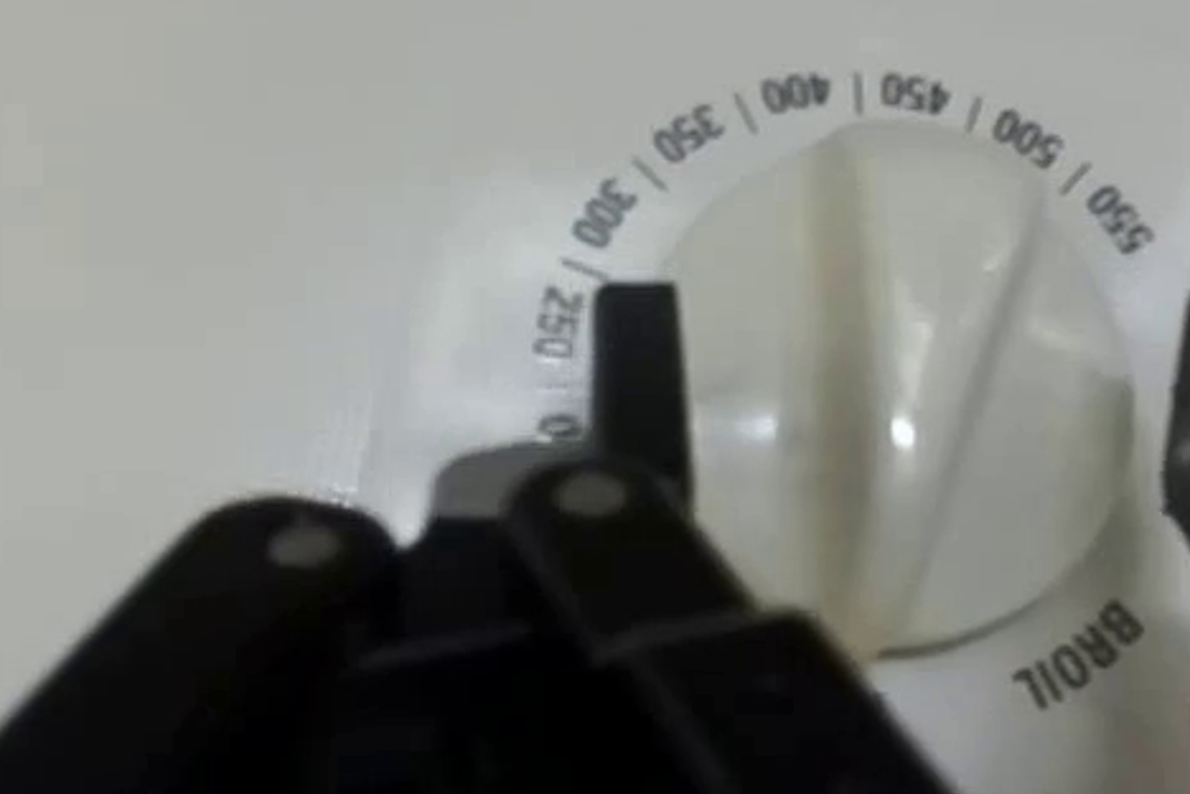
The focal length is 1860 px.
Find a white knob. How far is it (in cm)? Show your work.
Pixel: (906, 355)
Opposite edges: (789, 162), (996, 619)
Size in pixels = sqrt((996 - 789)^2 + (619 - 162)^2) = 502 px
Physical size ≈ 5.0 cm
Distance from the camera = focal length * physical size / size in pixels = 1860 * 5.0 / 502 = 18.5 cm
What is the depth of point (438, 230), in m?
0.198
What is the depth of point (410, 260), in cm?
19.7
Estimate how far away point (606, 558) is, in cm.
11.7
